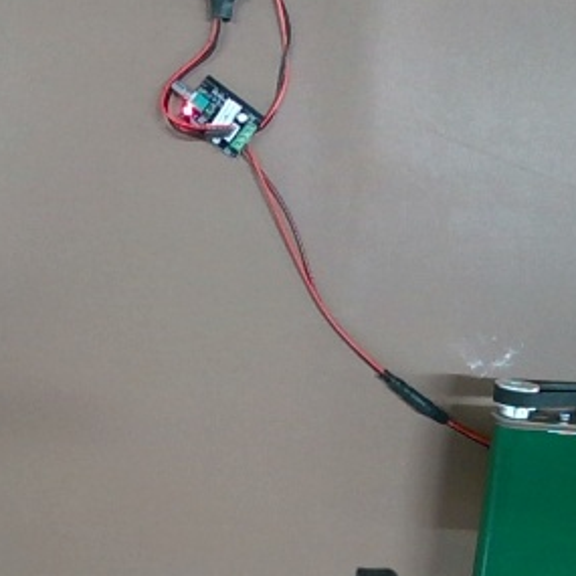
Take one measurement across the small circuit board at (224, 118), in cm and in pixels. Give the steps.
Real size ~ 4.9 cm
Endpoints: (194, 93), (250, 140)
Size in the image = sqrt((250 - 194)**2 + (140 - 93)**2) = 73 px
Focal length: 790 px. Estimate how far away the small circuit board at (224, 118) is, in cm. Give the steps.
Depth = focal length * real size / size in the image = 790 * 4.9 / 73 = 53.0 cm
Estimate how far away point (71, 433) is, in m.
0.574
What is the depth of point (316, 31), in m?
0.538
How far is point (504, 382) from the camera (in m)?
0.516
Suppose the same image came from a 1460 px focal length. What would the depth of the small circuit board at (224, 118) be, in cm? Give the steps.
Depth = focal length * real size / size in the image = 1460 * 4.9 / 73 = 98.0 cm
